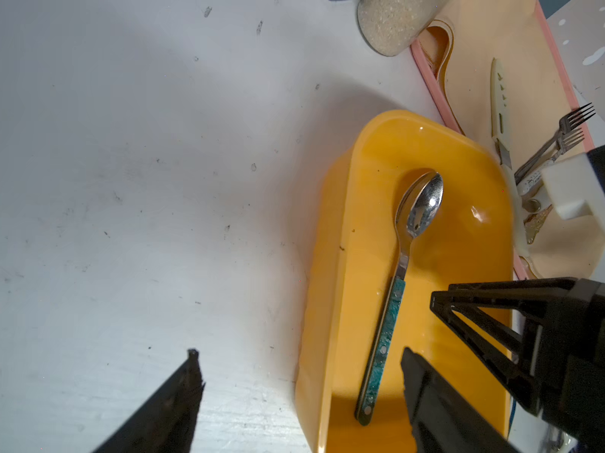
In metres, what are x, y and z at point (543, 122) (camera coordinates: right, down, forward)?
(0.342, -0.139, 0.358)

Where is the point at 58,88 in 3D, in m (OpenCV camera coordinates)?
(-0.150, -0.079, 0.152)

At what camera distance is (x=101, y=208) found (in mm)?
158

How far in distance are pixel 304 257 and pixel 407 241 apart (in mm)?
102

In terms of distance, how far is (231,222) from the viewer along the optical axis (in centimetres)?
18.9

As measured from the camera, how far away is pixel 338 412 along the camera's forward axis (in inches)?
8.42

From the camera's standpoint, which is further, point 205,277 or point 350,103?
point 350,103

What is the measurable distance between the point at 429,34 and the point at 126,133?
0.992 feet

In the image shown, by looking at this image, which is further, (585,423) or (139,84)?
(139,84)

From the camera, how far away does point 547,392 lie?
0.129 metres

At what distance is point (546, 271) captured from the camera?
0.317m

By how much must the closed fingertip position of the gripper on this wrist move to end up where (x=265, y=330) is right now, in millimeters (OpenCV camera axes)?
(-28, 26, 99)

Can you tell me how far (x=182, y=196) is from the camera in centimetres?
17.7

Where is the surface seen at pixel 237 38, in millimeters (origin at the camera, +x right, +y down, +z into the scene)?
(-52, -140, 198)

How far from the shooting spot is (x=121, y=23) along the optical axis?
16.7cm

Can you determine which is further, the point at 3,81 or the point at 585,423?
the point at 3,81

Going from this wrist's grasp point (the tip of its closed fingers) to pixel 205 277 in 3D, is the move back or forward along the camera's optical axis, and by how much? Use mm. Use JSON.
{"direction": "forward", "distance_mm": 83}

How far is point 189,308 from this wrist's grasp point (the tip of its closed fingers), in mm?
110

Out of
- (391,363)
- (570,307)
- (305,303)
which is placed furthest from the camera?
(391,363)

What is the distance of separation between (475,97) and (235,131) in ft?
0.953

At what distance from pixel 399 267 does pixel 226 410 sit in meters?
0.178

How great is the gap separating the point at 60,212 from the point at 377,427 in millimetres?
282

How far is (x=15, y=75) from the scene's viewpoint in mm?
144

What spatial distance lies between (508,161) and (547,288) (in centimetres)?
22.8

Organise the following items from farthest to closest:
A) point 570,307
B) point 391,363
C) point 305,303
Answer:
point 391,363 → point 305,303 → point 570,307

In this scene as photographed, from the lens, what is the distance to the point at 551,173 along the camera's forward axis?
159 millimetres

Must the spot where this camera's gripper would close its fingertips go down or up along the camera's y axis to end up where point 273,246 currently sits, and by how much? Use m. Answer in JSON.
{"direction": "up", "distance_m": 0.034}
